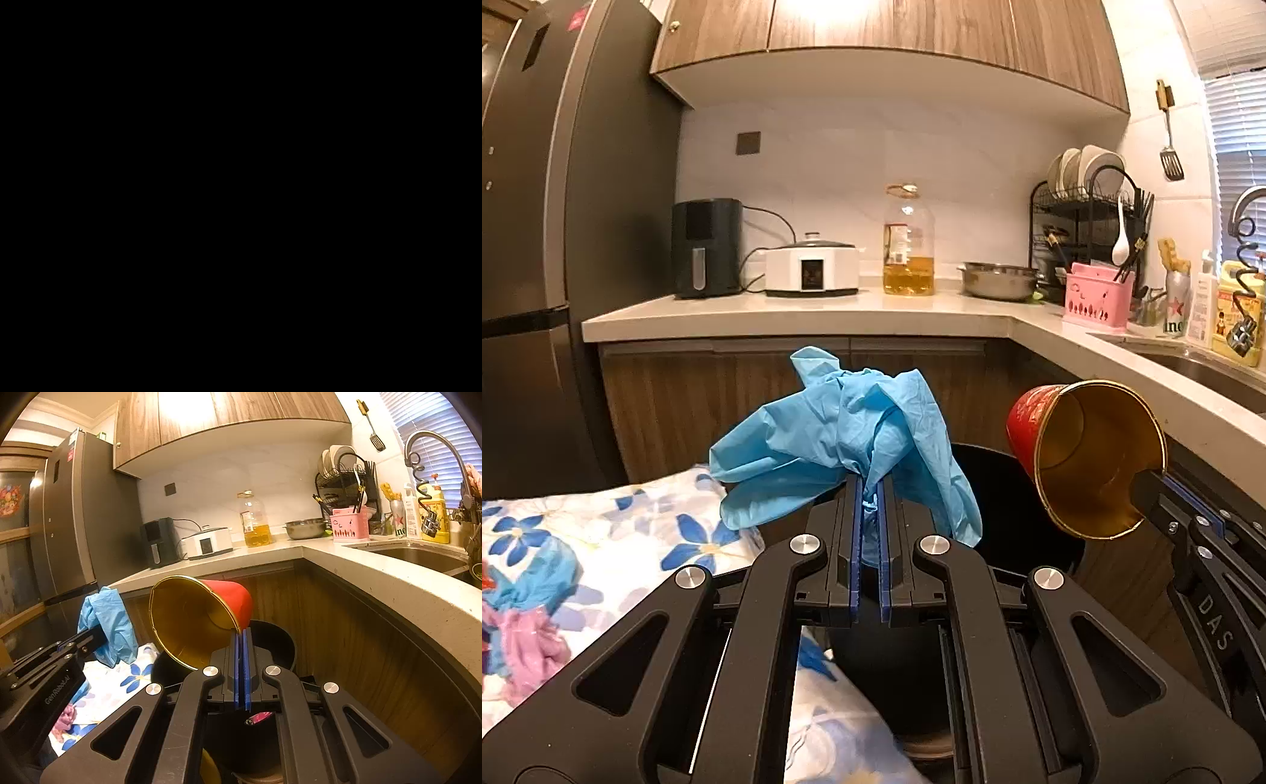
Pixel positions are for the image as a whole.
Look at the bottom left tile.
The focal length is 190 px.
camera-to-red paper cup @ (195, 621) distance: 16.2 cm
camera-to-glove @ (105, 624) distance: 12.5 cm
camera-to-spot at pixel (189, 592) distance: 15.5 cm
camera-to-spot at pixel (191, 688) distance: 6.7 cm
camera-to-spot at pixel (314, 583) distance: 69.2 cm
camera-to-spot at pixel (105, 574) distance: 81.1 cm
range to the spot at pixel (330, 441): 95.3 cm
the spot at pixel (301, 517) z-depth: 118.9 cm
